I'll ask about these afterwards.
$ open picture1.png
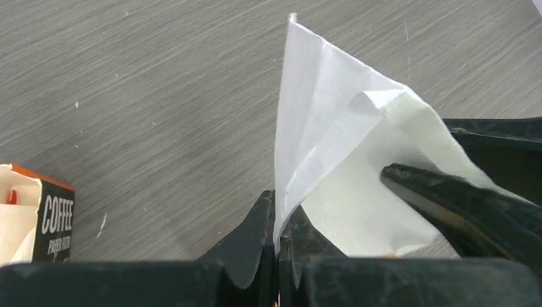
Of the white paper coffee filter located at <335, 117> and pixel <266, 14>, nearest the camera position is the white paper coffee filter located at <335, 117>.
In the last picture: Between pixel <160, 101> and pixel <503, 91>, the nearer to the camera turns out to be pixel <160, 101>.
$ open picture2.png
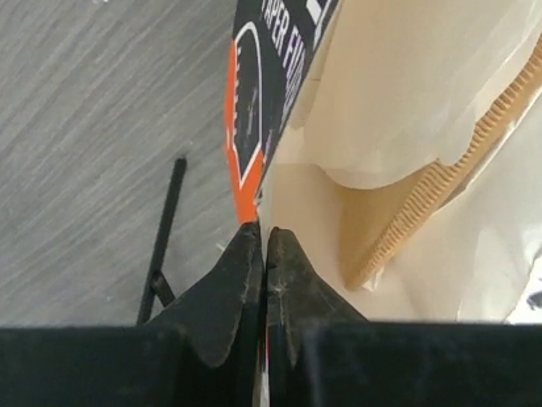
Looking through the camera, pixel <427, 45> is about 11.3 centimetres away.
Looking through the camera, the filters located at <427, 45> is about 11.3 centimetres away.
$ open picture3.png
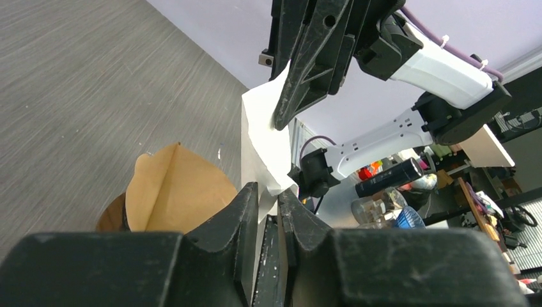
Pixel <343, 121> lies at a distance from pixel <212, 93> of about 43.4 centimetres.
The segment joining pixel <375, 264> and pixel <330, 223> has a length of 75.7 centimetres.
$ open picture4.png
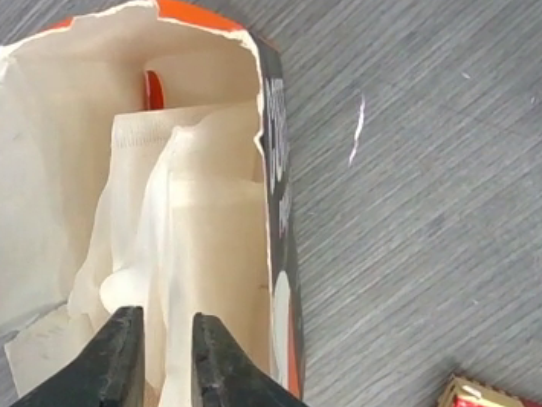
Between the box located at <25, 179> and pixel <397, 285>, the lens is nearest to the box located at <25, 179>.
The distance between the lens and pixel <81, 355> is 10.7 centimetres.
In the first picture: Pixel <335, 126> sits 12.6 centimetres from the camera.
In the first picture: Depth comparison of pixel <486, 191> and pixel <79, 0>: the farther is pixel <79, 0>.
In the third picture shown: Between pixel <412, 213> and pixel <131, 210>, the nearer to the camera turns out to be pixel <131, 210>.
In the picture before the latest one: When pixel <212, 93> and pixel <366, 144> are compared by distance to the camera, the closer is pixel <366, 144>.
